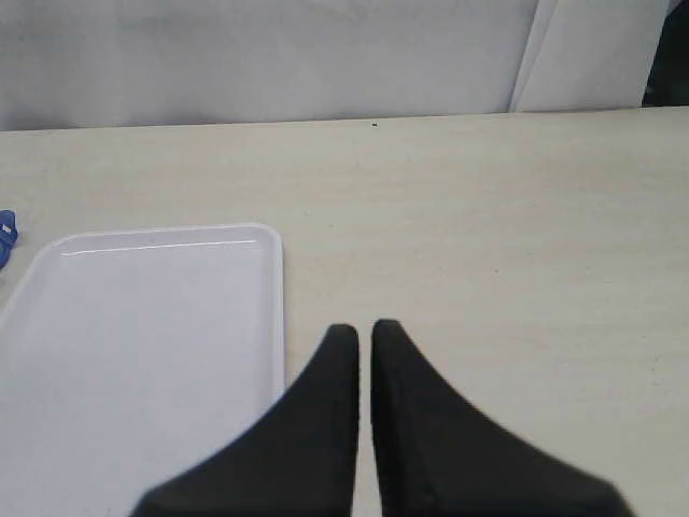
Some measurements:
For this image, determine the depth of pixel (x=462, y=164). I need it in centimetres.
About 61.0 centimetres
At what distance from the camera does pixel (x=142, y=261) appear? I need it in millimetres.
About 460 millimetres
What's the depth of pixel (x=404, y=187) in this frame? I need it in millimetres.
About 565 millimetres
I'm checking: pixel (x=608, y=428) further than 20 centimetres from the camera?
Yes
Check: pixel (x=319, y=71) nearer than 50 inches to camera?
Yes
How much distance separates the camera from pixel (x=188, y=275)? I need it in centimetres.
About 44.6 centimetres
